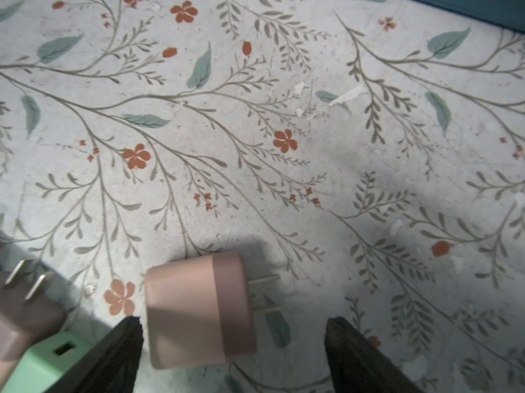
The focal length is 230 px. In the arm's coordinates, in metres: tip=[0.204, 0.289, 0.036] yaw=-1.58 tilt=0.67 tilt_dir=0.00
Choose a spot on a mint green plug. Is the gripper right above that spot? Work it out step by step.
Mint green plug: at (50, 357)
Going straight down, the gripper lands at: (240, 328)
Gap right in the picture ≈ -0.086 m
Gap up in the picture ≈ -0.015 m
Picture right, in the arm's axes = (cos(yaw), sin(yaw)) = (cos(-1.58), sin(-1.58)) = (-0.009, -1.000)
Picture up, in the arm's axes = (-sin(yaw), cos(yaw)) = (1.000, -0.009)
Move = gap right × picture right + gap up × picture up = -0.086 × (-0.009, -1.000) + (-0.015) × (1.000, -0.009) = (-0.014, 0.086) m
New position = tip + move = (0.204, 0.289) + (-0.014, 0.086) = (0.190, 0.375) m
Length of the move = √((-0.014)² + 0.086²) = 0.087 m
Lined up (within 0.02 m)? 0.087 ≥ 0.02, so no
